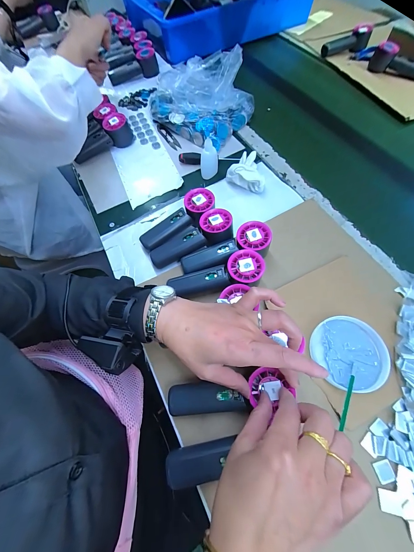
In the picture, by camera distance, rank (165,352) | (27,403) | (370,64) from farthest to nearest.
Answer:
(370,64), (165,352), (27,403)

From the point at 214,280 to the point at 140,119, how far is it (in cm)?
54.8

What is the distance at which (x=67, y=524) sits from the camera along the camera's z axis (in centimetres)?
15.5

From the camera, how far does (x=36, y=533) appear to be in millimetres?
142

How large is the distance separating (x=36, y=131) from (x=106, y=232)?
7.50 inches

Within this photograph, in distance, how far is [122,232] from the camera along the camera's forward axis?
0.459 m

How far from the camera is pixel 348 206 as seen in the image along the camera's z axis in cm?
61.7

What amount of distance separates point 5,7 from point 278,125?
114.3 cm

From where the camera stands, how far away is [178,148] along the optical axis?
1.831 ft

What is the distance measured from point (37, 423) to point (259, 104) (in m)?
0.808

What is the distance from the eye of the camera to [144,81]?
0.707 m

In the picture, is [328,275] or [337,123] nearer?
[328,275]

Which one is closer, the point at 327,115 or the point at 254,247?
the point at 254,247

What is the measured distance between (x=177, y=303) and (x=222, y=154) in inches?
17.04

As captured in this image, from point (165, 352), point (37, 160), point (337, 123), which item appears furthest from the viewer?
point (337, 123)

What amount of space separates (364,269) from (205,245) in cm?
27.6

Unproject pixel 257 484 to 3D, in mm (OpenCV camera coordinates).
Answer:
(38, 157, 176)

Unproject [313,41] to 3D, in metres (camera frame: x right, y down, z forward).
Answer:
(0.397, -0.871, 0.826)

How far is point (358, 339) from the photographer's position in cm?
33.6

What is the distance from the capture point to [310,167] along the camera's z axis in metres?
0.626

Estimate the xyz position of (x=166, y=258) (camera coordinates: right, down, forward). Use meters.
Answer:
(-0.071, -0.032, 0.403)

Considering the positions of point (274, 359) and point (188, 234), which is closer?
point (274, 359)

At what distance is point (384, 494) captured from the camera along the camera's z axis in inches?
10.68
